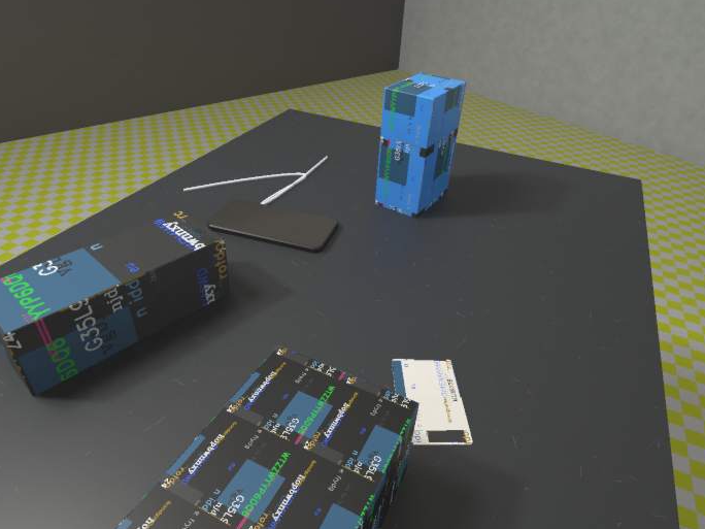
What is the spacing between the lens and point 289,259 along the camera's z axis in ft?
1.803

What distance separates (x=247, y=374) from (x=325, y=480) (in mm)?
171

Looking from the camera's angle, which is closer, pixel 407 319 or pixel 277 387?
pixel 277 387

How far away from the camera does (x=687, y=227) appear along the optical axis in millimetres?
2199

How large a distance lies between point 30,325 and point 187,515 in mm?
207

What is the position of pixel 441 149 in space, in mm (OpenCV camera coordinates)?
(115, -148, 624)

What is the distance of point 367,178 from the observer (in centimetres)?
72.7

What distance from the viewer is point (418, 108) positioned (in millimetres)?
561

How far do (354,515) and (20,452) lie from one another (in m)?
0.255

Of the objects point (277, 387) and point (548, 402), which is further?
point (548, 402)

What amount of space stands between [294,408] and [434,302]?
0.242 meters

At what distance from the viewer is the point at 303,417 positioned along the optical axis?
11.41 inches

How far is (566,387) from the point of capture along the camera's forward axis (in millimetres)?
415

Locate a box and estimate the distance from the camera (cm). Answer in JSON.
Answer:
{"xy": [102, 297], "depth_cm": 39.0}

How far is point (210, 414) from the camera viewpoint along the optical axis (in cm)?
37.7

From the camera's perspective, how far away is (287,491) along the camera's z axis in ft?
0.828

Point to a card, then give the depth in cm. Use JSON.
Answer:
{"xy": [434, 401], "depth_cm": 39.5}

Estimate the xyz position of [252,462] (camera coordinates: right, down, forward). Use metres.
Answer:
(-0.054, 0.107, 0.265)

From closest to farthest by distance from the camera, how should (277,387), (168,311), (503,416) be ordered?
1. (277,387)
2. (503,416)
3. (168,311)
